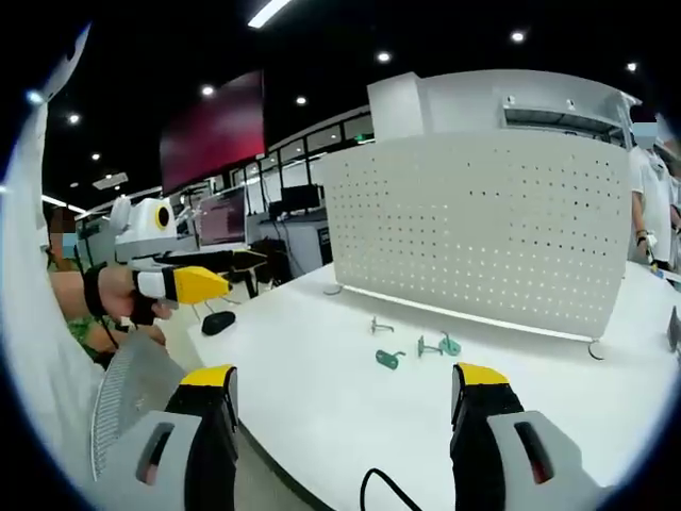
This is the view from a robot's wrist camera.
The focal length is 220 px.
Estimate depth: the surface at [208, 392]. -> The camera is 6.9 centimeters from the surface at [208, 392].
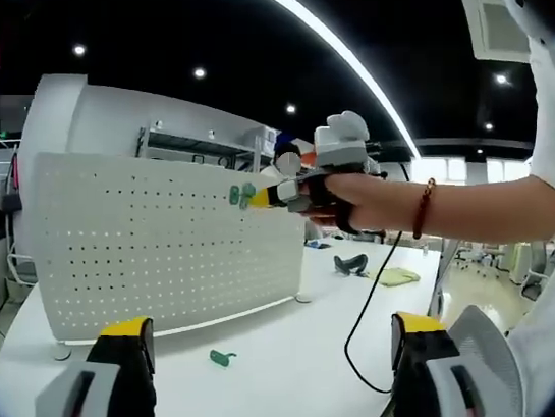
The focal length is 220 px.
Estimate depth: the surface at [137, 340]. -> The camera is 7.0 centimeters from the surface at [137, 340].
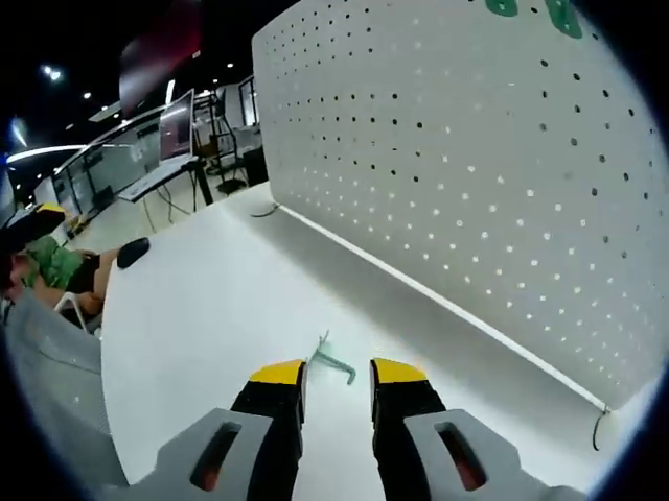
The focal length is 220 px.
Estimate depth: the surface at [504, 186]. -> The camera is 12.6 centimeters from the surface at [504, 186].
